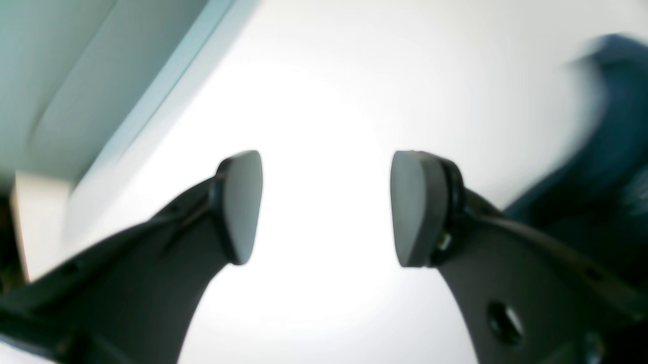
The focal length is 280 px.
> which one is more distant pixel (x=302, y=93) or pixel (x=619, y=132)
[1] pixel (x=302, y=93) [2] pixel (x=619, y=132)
1
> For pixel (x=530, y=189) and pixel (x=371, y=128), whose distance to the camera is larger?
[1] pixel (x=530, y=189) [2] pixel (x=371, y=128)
2
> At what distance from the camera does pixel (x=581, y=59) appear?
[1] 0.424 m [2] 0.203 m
2
